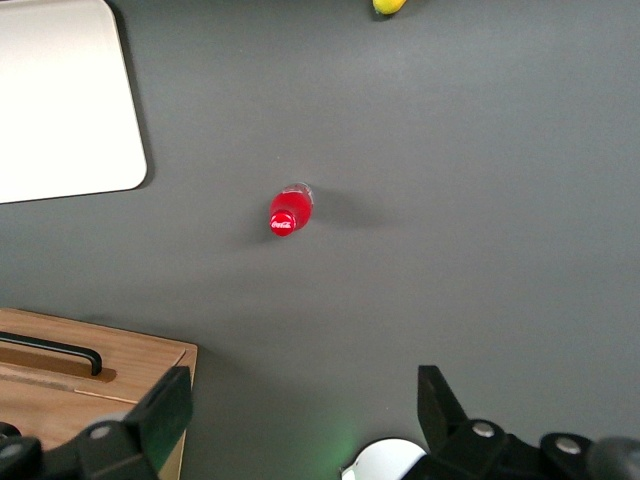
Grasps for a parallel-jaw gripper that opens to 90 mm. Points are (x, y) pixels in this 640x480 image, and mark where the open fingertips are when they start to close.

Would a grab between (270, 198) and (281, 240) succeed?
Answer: Yes

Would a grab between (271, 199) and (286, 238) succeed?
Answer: Yes

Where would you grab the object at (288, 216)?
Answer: [[265, 201], [307, 223]]

